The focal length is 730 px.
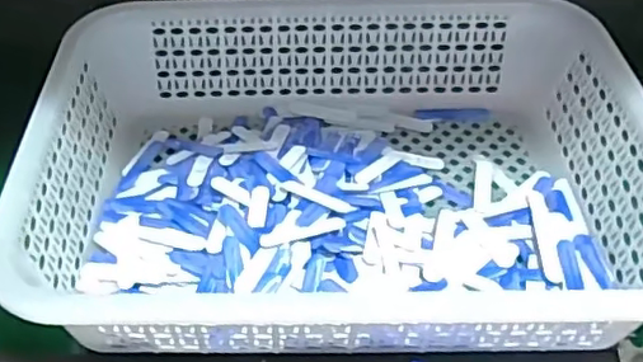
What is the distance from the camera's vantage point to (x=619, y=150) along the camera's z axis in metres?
0.443

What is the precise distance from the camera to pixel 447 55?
537 mm

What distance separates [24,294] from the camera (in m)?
0.348

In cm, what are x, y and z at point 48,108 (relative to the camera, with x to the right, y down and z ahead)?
(-16.4, -4.3, 42.9)

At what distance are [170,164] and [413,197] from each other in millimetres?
166

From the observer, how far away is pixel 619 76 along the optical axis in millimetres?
455

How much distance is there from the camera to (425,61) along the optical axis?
539mm

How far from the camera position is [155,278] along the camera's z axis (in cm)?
42.2

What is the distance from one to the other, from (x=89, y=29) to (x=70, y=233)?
0.142m

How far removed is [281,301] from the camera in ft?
1.299

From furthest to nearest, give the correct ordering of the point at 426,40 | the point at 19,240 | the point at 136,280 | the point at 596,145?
the point at 426,40
the point at 596,145
the point at 136,280
the point at 19,240

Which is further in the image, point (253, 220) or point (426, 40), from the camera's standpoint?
point (426, 40)

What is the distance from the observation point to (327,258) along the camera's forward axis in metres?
0.422

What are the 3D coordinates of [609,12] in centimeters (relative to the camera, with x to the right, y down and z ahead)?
(28.5, -16.9, 73.9)

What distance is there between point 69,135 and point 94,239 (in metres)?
0.066

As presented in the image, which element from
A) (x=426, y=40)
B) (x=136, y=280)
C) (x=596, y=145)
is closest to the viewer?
(x=136, y=280)

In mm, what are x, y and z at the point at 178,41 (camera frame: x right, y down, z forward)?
(-104, -101, 520)

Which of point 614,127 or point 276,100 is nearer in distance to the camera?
point 614,127

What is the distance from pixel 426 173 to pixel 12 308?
0.276m

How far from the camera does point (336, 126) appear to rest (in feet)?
1.750

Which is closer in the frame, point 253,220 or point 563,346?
point 563,346

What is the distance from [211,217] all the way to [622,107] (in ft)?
0.831

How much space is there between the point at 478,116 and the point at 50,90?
0.994ft
